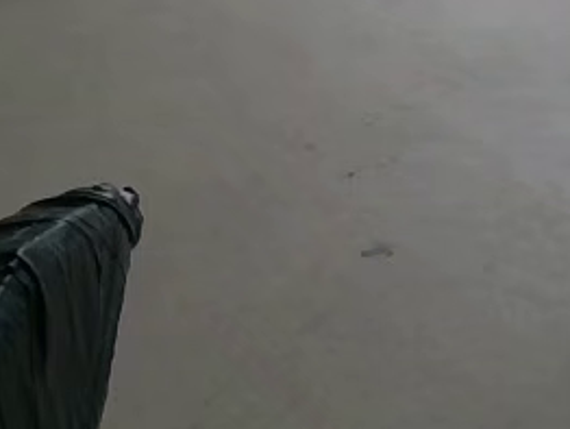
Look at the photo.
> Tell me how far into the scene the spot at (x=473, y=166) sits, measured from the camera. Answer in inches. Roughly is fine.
About 10 inches
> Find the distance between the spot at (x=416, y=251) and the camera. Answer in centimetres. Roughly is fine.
About 23 centimetres
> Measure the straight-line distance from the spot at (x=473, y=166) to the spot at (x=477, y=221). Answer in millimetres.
About 24 millimetres
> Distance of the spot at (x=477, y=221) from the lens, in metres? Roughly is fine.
About 0.24 metres
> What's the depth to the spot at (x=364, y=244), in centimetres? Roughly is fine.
About 23 centimetres
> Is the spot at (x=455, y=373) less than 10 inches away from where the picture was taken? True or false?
True
